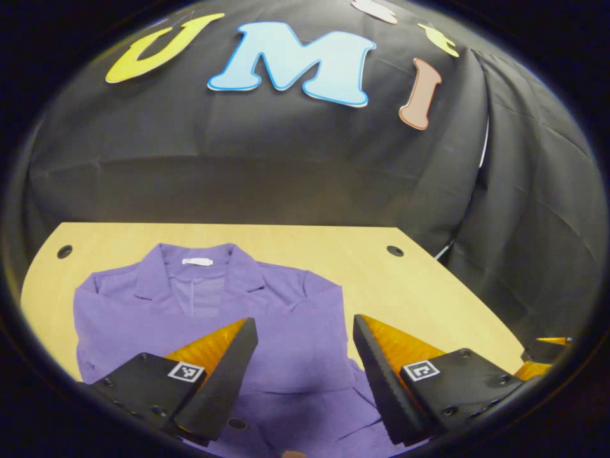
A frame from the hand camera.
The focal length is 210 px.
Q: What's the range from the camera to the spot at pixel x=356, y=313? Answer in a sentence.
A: The spot at pixel x=356, y=313 sits about 32 cm away.
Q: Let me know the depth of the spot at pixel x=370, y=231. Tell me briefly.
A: About 64 cm.
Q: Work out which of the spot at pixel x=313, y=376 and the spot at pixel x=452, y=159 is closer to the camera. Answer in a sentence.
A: The spot at pixel x=313, y=376 is in front.
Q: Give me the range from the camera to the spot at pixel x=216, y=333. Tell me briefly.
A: Somewhere near 11 cm.
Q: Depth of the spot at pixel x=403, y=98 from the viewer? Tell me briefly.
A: Somewhere near 43 cm.
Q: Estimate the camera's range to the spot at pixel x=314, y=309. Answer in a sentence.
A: It's 29 cm away.
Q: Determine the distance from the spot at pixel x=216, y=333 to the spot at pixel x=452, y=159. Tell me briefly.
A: 82 cm
